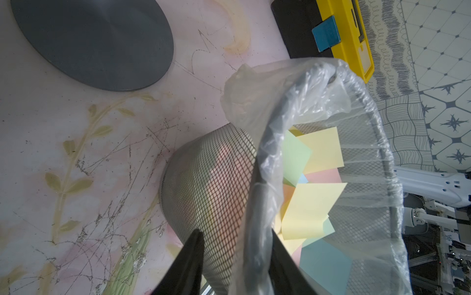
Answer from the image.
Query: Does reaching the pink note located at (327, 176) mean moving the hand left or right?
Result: Right
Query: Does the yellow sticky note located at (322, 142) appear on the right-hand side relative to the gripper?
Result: Yes
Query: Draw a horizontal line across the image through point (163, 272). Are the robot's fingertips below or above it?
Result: Above
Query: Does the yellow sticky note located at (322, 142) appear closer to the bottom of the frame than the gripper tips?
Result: No
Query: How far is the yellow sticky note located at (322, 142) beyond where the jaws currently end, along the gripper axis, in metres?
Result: Around 0.125 m
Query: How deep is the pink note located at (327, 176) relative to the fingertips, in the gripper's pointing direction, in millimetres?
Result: Around 118 mm
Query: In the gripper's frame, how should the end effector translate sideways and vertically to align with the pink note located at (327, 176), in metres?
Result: Right 0.128 m and down 0.048 m
